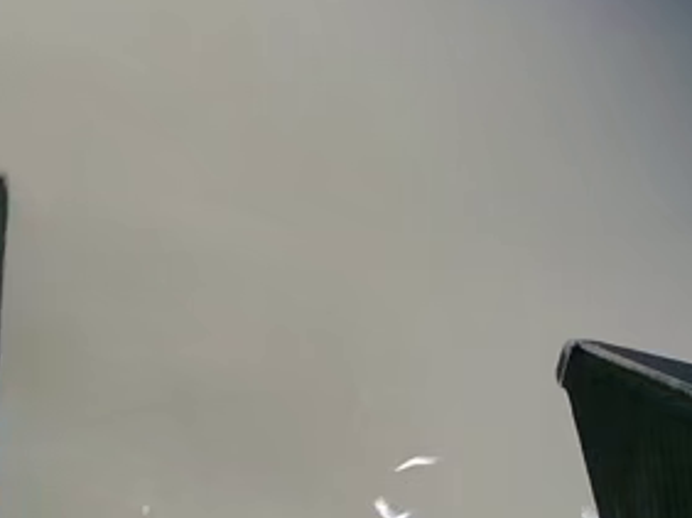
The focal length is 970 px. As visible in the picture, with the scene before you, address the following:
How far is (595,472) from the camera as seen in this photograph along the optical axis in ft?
0.31

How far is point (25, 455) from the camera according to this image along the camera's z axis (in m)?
0.14

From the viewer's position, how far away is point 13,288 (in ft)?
0.51

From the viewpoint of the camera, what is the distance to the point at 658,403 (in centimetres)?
8.4

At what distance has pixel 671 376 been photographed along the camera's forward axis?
8.4cm
